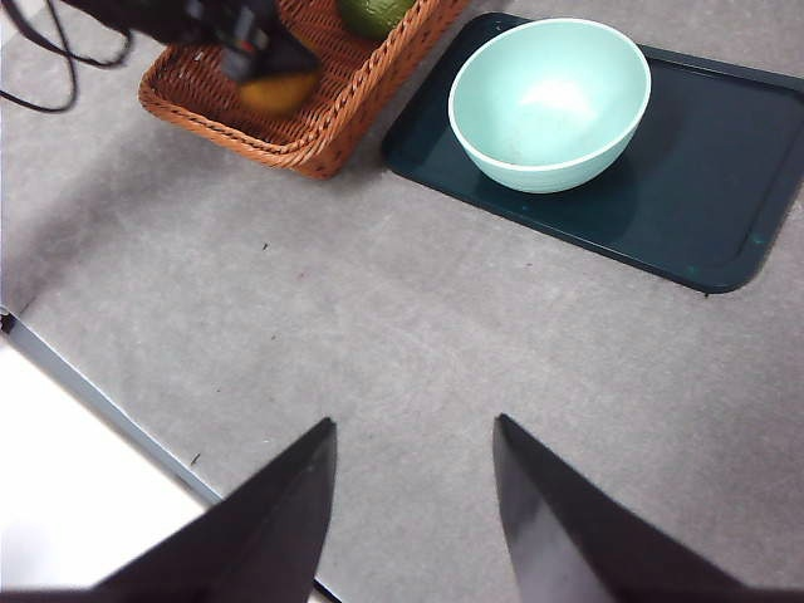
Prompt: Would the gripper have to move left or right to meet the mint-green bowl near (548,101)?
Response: right

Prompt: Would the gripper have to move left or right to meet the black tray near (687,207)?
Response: right

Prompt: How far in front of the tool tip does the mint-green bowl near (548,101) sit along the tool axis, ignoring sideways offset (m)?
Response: 0.321

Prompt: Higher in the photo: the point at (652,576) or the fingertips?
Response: the fingertips

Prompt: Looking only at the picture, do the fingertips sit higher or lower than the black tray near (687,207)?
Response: lower

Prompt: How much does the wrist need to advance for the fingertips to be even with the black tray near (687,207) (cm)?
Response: 24.4

